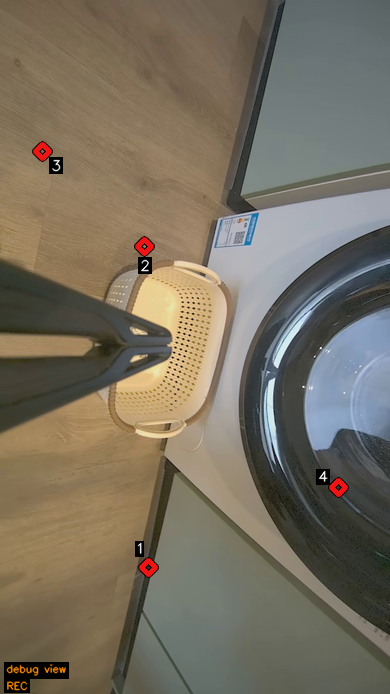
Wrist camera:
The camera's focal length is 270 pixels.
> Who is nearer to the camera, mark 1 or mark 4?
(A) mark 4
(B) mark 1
A
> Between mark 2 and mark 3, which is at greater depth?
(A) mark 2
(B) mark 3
A
